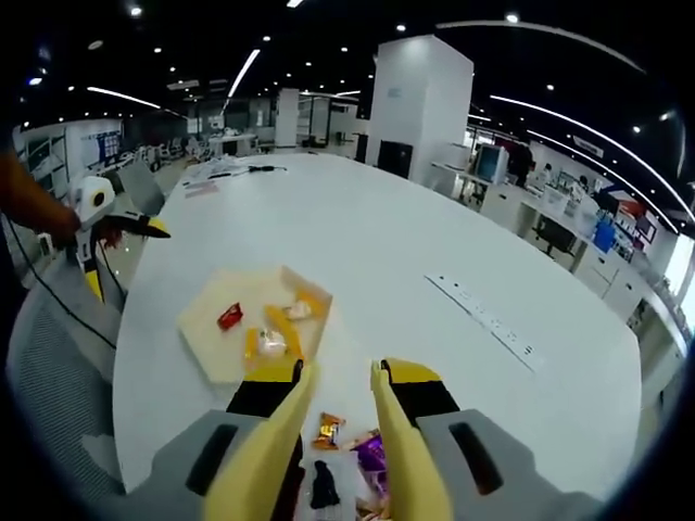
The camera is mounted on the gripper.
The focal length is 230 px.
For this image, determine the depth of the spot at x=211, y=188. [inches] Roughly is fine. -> ~32 inches
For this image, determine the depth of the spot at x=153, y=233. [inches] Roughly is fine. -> ~11 inches
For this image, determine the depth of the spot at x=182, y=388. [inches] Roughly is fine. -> ~8 inches
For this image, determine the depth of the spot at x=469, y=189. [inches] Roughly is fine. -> ~123 inches
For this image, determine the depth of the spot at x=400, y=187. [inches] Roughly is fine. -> ~41 inches
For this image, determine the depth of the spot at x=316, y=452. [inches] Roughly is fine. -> ~7 inches
